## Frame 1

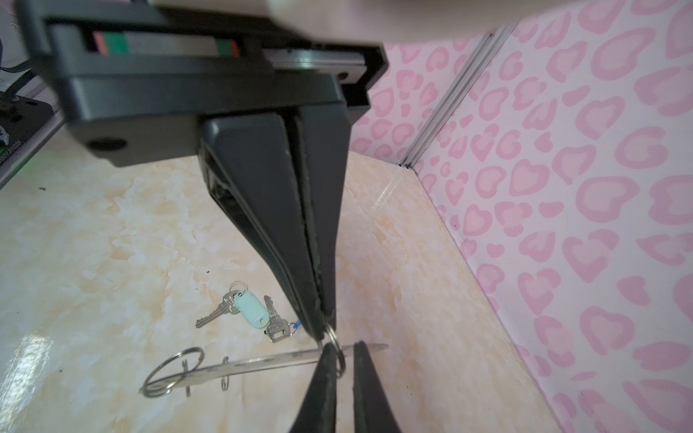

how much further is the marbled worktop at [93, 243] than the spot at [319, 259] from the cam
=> 0.171m
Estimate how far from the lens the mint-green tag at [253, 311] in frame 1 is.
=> 0.282m
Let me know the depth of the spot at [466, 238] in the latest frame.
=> 0.593m
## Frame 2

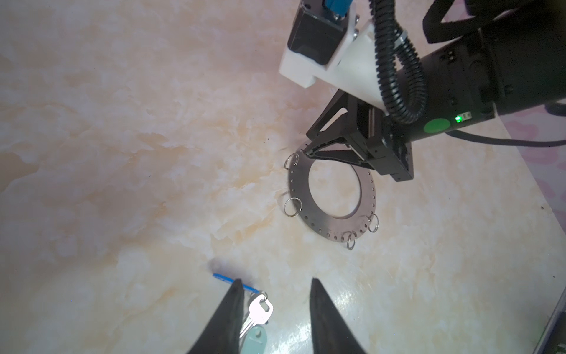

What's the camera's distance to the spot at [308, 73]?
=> 0.140m
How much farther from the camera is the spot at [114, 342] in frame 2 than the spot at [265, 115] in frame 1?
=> 0.097m
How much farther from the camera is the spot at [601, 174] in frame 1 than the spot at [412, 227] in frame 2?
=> 0.093m
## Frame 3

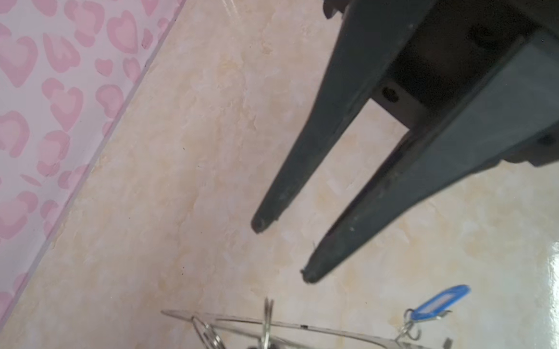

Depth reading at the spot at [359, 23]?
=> 0.086m
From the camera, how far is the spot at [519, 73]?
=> 0.080m
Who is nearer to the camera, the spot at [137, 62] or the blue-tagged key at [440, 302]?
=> The blue-tagged key at [440, 302]
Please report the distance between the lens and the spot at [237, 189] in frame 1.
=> 0.068m
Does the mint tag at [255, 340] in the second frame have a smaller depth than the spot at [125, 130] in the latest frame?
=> Yes
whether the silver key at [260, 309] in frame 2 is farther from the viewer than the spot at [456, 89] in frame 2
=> Yes
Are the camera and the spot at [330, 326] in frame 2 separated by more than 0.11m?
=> No
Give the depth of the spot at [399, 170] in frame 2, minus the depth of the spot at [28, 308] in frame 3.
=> -0.297m
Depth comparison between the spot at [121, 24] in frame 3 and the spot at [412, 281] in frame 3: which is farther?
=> The spot at [121, 24] in frame 3
